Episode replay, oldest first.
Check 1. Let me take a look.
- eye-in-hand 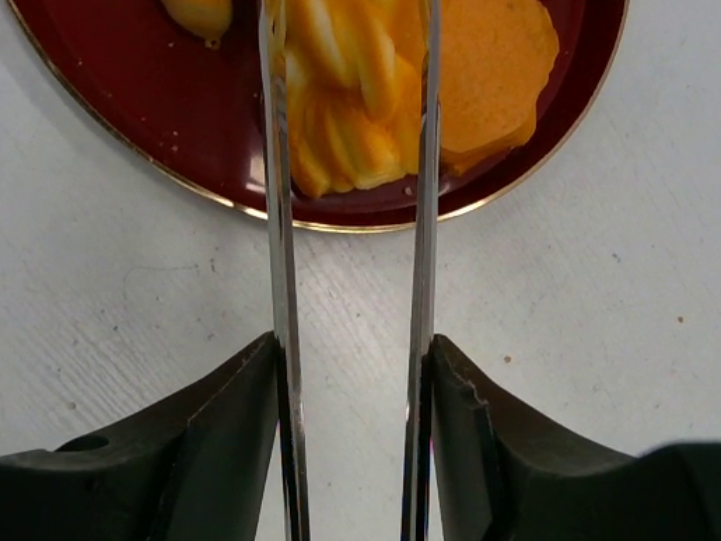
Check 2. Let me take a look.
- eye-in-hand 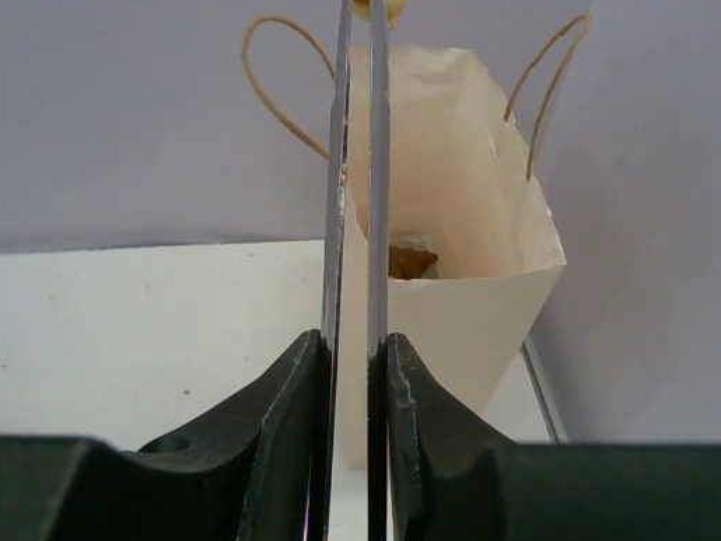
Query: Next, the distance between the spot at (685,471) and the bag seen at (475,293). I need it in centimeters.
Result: 31.5 cm
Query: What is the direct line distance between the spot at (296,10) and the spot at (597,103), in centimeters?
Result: 31.6 cm
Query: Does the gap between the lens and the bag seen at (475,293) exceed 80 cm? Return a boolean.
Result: False
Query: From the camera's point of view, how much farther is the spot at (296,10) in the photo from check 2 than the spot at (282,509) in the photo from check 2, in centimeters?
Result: 45.8 cm
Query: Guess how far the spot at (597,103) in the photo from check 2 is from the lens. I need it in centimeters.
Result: 55.6 cm
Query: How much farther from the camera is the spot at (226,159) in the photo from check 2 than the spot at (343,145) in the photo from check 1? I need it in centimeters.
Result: 41.9 cm
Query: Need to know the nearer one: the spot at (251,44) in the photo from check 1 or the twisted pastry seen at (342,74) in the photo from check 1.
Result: The twisted pastry seen at (342,74) in the photo from check 1
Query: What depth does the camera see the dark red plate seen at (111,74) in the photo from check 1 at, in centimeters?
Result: 24.2 cm
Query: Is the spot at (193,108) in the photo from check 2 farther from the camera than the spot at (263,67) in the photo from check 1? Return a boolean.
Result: True
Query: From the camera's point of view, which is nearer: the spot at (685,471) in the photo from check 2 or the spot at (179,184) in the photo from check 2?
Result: The spot at (685,471) in the photo from check 2
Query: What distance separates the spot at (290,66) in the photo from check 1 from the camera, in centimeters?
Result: 23.1 cm
